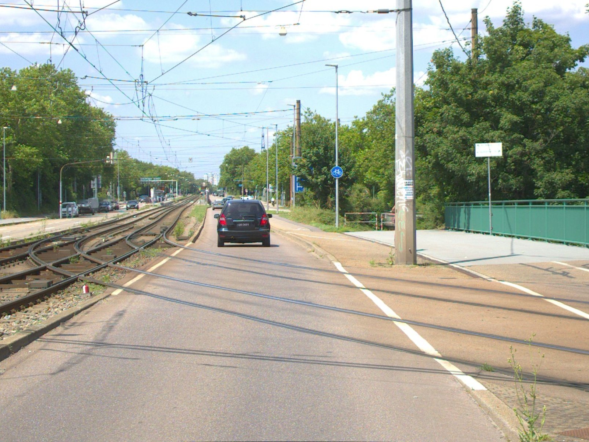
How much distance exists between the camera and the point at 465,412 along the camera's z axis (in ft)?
29.9

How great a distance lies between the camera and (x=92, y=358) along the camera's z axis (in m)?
12.2

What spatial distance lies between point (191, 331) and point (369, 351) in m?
2.71

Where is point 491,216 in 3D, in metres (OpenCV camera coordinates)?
(7.99, -0.20, 51.32)

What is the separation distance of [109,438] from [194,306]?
32.9ft

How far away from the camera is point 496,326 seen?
15066 mm

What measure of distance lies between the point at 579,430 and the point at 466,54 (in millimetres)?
49670

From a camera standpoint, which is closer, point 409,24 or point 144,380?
point 144,380

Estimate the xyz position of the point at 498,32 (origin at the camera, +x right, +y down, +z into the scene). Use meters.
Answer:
(8.84, -8.10, 54.76)

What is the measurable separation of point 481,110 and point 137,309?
41035 mm

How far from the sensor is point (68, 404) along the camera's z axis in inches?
369

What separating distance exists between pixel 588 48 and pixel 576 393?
52224 millimetres

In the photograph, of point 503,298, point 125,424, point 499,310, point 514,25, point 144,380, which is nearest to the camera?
point 125,424

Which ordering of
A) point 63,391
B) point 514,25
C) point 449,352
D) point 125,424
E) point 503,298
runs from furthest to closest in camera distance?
1. point 514,25
2. point 503,298
3. point 449,352
4. point 63,391
5. point 125,424

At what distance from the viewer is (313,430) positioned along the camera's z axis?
840cm

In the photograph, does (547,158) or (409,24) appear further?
(547,158)

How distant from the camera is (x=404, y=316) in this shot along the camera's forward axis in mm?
16237

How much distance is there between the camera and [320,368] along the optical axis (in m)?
11.5

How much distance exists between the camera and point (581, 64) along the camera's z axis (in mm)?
56298

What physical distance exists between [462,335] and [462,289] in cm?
669

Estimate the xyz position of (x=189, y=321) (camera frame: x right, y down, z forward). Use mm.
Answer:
(-1308, 1251, 15751)

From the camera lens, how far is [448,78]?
184ft

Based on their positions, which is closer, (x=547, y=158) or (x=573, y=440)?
(x=573, y=440)
